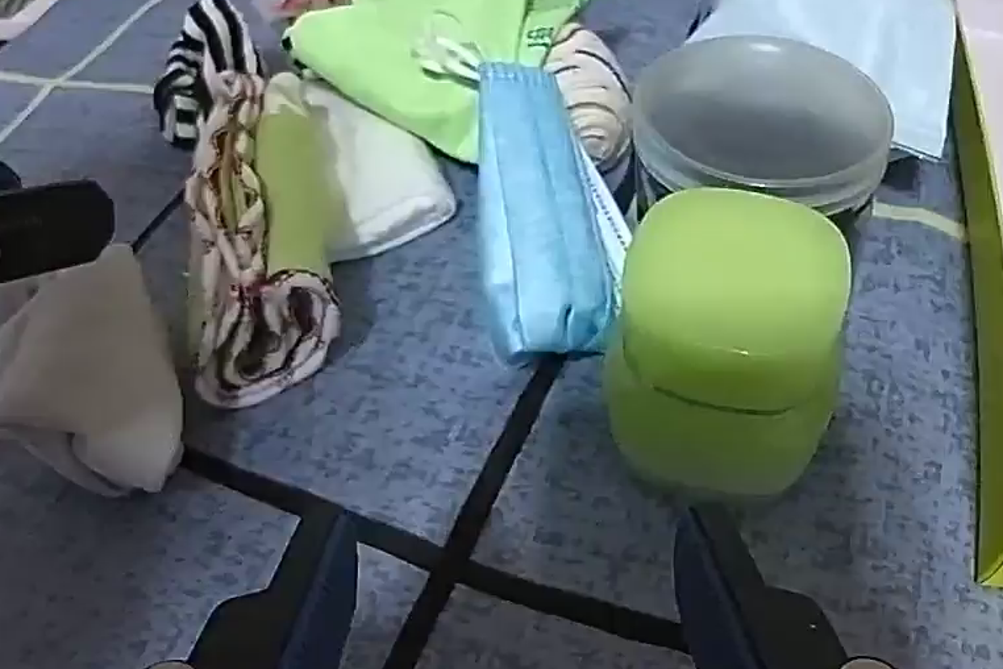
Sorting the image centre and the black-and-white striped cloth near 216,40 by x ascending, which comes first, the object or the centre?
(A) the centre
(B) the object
(B)
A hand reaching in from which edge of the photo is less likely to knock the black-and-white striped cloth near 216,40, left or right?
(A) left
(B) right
(B)
